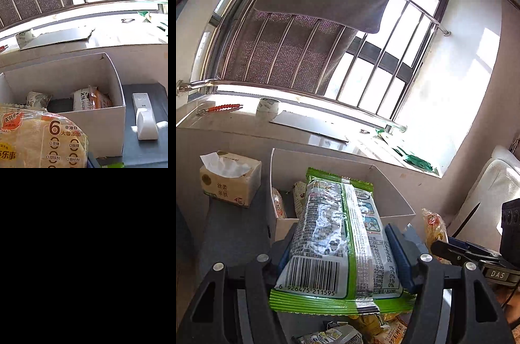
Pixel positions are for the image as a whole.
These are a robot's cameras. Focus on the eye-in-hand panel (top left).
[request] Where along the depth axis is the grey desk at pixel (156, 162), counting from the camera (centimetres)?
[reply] about 24.3cm
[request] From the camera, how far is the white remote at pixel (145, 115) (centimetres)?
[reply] about 31.3cm
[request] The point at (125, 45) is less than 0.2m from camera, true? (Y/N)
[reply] N
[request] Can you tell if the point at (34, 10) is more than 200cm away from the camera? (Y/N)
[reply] N
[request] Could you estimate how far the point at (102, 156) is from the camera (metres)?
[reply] about 0.268m
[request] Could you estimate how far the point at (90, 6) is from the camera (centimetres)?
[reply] about 75.1cm
